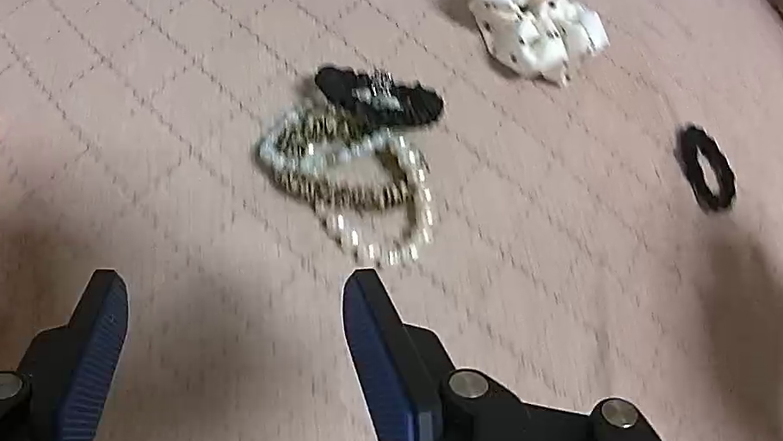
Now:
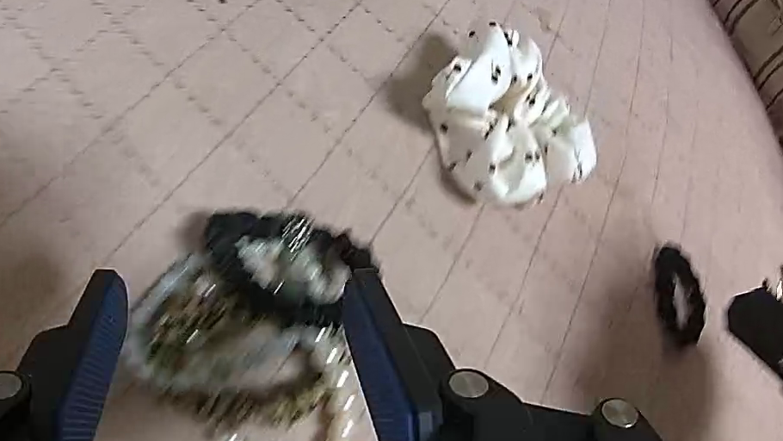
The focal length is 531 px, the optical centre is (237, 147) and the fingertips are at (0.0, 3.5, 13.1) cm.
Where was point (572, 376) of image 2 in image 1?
[614, 215]
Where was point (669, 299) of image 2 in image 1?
[695, 166]
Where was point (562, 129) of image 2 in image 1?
[576, 19]
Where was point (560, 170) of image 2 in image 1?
[576, 43]
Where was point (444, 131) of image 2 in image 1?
[487, 28]
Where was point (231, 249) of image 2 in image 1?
[334, 91]
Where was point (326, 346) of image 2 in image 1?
[406, 151]
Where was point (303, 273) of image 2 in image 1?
[388, 107]
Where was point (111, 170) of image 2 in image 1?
[246, 49]
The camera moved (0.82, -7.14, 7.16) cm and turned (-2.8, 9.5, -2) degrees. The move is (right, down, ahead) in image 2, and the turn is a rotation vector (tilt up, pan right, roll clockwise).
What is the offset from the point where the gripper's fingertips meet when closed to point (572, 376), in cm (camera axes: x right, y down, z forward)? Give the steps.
Same point in image 1: (614, 215)
Lens distortion: too large to triangulate
Estimated depth: about 18.3 cm
Right of the camera: about 14.7 cm
Down from the camera: about 10.1 cm
Offset = (right, down, depth) - fingertips = (14.7, 10.1, 18.3) - (0.0, 3.5, 13.1) = (14.7, 6.6, 5.2) cm
Would closing now pinch that exact spot? no
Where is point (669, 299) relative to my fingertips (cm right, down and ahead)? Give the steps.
Same point in image 1: (695, 166)
Lens distortion: too large to triangulate
Estimated depth: about 19.7 cm
Right of the camera: about 22.2 cm
Down from the camera: about 7.8 cm
Offset = (right, down, depth) - fingertips = (22.2, 7.8, 19.7) - (0.0, 3.5, 13.1) = (22.2, 4.3, 6.6) cm
Would closing now pinch that exact spot? no
